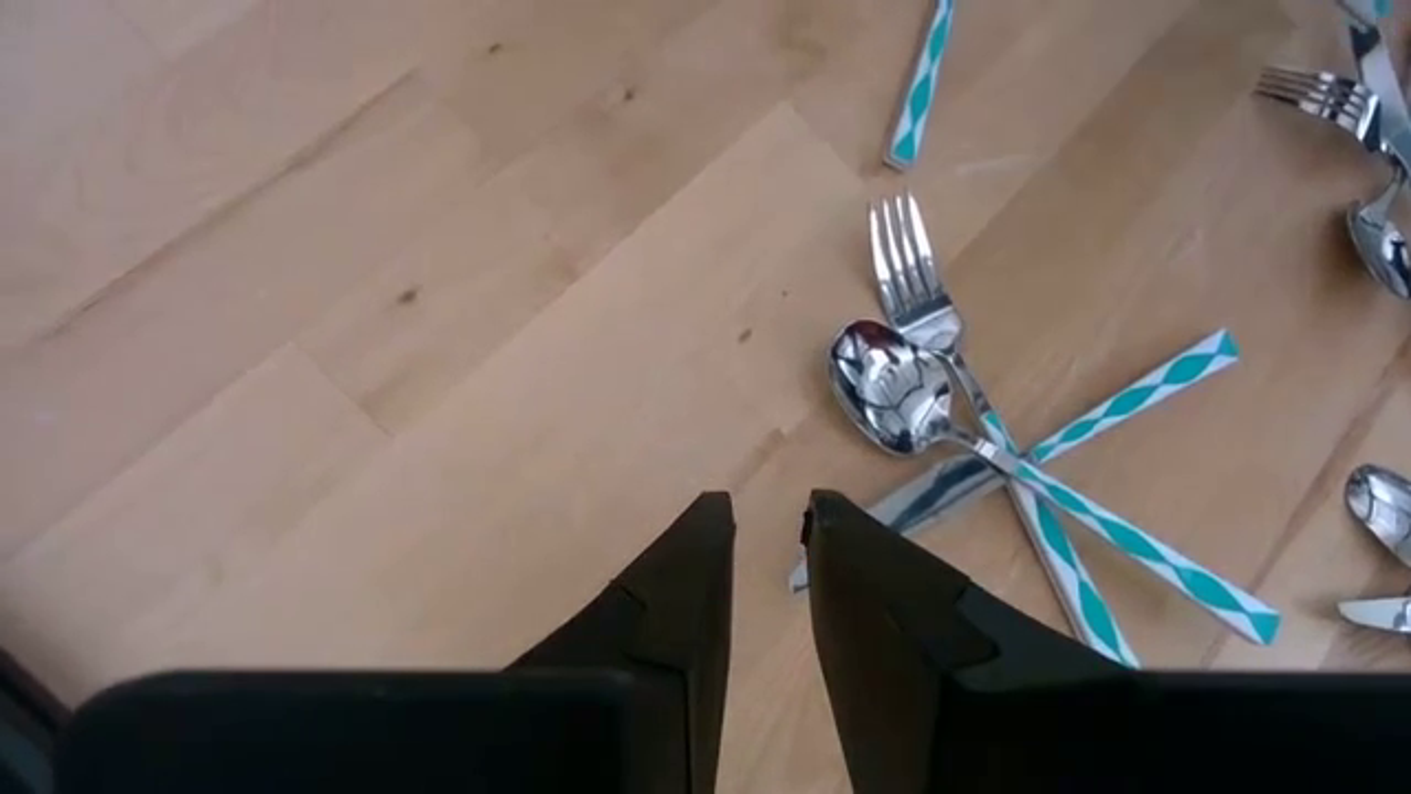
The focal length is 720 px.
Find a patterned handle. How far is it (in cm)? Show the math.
Pixel: (1226, 603)
Edge pixels: (1013, 459), (1275, 634)
Apparent span = sqrt((1275 - 1013)**2 + (634 - 459)**2) = 315 px
Actual span ~ 12.0 cm
Depth = focal length * actual span / apparent span = 720 * 12.0 / 315 = 27.4 cm
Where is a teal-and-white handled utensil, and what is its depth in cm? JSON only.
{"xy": [957, 481], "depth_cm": 26.9}
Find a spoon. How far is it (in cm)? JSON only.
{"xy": [894, 376], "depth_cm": 25.1}
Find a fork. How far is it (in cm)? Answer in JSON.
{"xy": [918, 305], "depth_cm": 27.6}
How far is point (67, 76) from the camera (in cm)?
22.4
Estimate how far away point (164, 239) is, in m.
0.22
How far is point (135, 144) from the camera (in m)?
0.23
